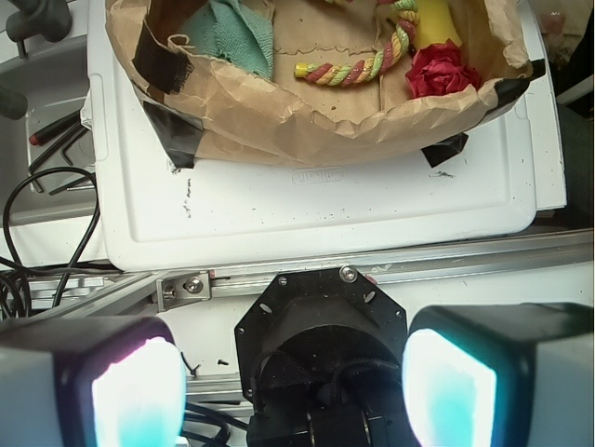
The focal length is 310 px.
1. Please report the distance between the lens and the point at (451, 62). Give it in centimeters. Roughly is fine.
23 cm
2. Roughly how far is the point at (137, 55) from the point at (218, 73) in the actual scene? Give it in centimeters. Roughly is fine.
5 cm
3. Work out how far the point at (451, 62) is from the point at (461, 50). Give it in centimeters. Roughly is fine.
2 cm
